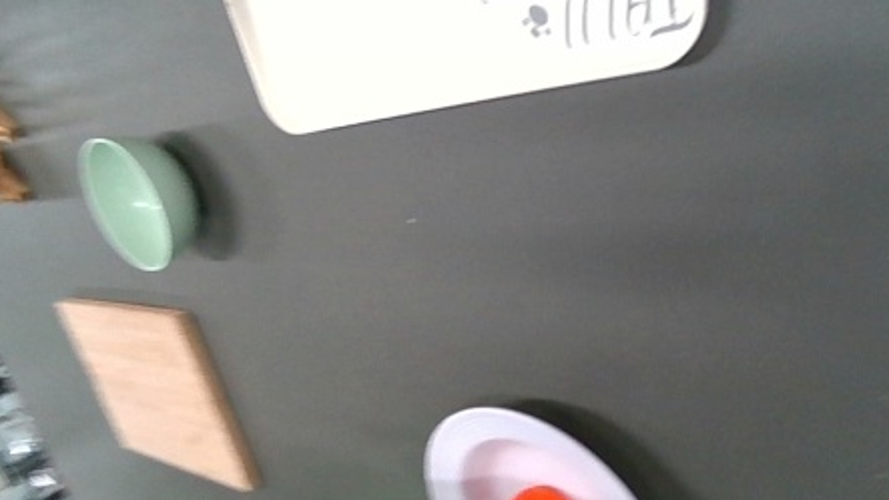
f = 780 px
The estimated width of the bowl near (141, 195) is 138 mm.
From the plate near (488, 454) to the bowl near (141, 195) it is 429 mm.
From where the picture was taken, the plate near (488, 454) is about 610 mm away.
